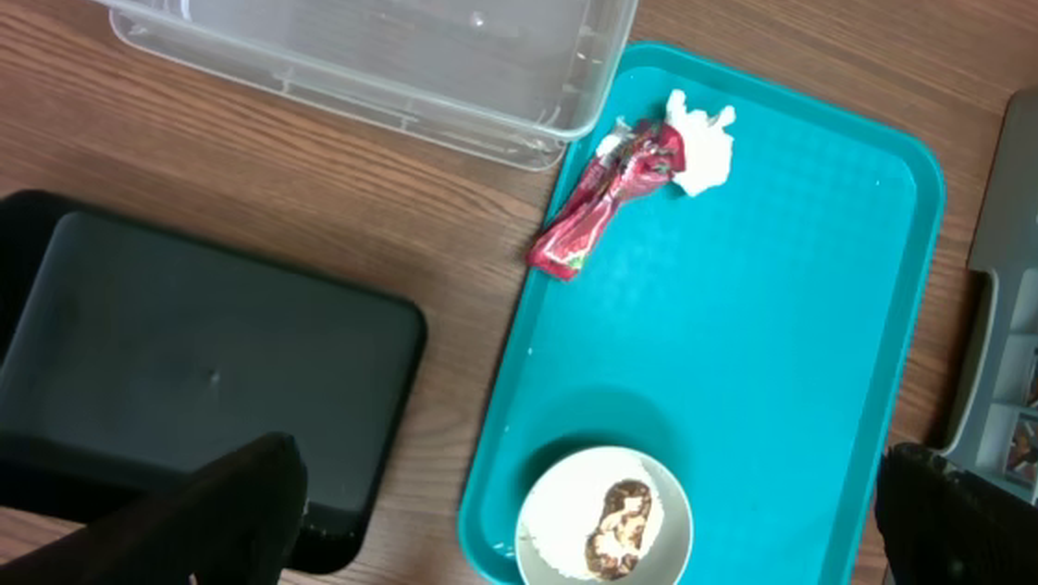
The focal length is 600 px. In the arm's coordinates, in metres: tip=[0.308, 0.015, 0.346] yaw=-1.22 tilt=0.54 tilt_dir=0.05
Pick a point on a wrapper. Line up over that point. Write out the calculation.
Wrapper: pixel (596, 206)
Going straight down, the gripper lands at: (505, 325)
Error right in the image ≈ 0.060 m
Error up in the image ≈ 0.086 m
Image right, in the arm's axes = (cos(yaw), sin(yaw)) = (cos(-1.22), sin(-1.22)) = (0.344, -0.939)
Image up, in the arm's axes = (-sin(yaw), cos(yaw)) = (0.939, 0.344)
Move = error right · image right + error up · image up = 0.060 · (0.344, -0.939) + 0.086 · (0.939, 0.344) = (0.101, -0.027) m
Target = tip + move = (0.308, 0.015) + (0.101, -0.027) = (0.409, -0.012) m
Length of the move = √(0.101² + (-0.027)²) = 0.105 m
Already lined up (within 0.02 m)? 0.105 ≥ 0.02, so no
